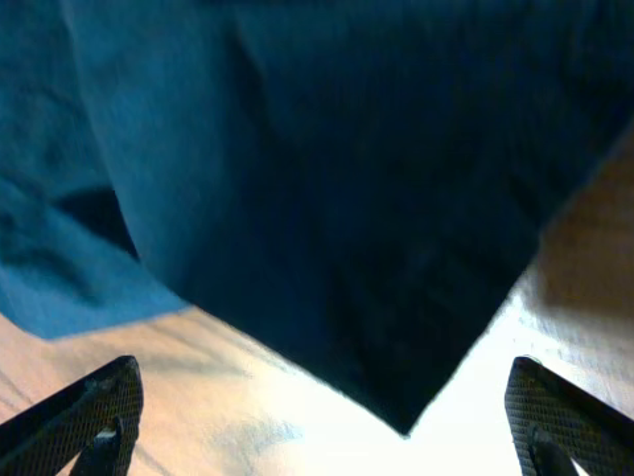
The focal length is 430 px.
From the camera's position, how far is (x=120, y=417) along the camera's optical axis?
8.1 cm

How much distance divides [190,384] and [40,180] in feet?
0.310

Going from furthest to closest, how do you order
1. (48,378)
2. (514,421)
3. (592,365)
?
(48,378) > (592,365) > (514,421)

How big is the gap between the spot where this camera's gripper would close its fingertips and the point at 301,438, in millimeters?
71

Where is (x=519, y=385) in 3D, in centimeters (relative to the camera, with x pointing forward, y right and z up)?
(8.3, 4.0, -2.9)

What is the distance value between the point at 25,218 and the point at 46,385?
0.122 metres

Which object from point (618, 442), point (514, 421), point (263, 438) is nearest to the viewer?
point (618, 442)

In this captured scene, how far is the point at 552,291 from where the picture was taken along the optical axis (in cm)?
10.7

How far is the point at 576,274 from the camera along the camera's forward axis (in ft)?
0.342

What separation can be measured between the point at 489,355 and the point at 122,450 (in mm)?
93

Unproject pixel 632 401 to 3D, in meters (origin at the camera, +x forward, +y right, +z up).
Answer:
(0.104, 0.078, -0.040)

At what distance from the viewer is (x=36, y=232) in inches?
5.79

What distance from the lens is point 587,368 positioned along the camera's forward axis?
10.7cm

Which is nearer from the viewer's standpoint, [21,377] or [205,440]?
[205,440]

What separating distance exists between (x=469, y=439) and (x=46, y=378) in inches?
8.32

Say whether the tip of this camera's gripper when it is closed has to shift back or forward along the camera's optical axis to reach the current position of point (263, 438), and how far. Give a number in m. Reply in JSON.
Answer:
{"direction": "forward", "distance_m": 0.068}

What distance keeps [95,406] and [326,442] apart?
3.78 inches

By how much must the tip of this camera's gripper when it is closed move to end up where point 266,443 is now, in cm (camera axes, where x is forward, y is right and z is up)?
(6.8, -2.0, -4.4)

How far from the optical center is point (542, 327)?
0.361 feet

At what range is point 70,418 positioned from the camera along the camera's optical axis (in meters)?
0.069

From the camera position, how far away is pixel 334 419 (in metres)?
0.146

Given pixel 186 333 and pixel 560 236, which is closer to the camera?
pixel 560 236

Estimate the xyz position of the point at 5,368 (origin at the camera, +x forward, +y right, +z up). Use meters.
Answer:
(0.242, -0.175, -0.073)

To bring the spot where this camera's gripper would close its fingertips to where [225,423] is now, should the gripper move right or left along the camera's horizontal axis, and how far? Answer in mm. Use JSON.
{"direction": "left", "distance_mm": 37}

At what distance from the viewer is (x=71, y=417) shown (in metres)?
0.069

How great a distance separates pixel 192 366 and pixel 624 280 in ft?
0.488

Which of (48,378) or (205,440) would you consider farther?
(48,378)
